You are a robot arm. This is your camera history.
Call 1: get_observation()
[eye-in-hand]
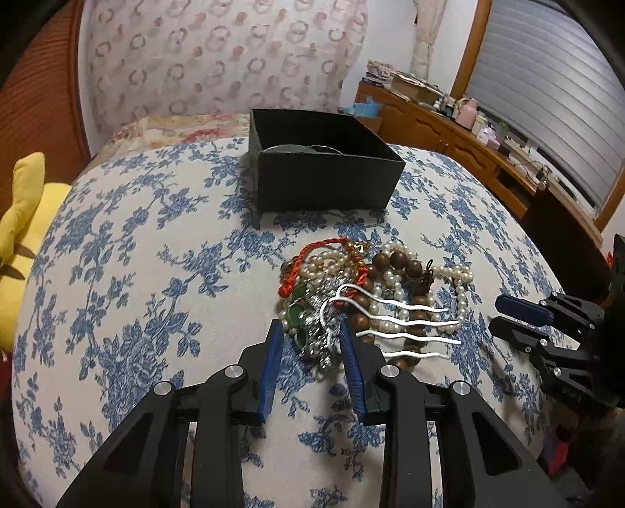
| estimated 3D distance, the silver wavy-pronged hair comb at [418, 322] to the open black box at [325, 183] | 0.13 m |
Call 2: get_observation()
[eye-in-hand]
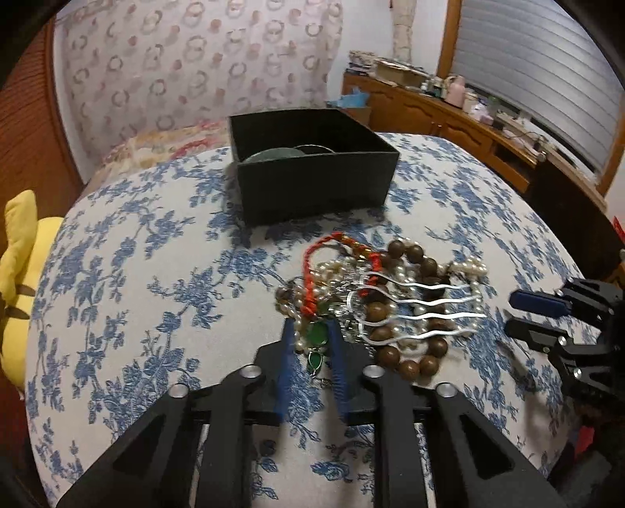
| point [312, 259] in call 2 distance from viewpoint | 0.17 m |
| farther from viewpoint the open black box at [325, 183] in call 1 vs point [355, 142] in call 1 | point [355, 142] in call 1 |
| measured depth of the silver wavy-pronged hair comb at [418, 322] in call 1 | 0.15 m |
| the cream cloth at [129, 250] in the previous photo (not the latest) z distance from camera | 0.15 m |
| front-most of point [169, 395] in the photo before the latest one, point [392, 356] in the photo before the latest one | point [169, 395] in the photo before the latest one |
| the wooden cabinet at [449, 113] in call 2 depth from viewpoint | 1.05 m |
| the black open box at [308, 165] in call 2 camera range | 0.16 m |
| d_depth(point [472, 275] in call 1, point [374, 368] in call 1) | 0.11 m |
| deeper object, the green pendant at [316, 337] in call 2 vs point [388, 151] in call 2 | point [388, 151] in call 2 |
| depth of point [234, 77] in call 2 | 1.40 m |
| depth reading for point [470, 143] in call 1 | 1.06 m |
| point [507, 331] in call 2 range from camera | 0.13 m |
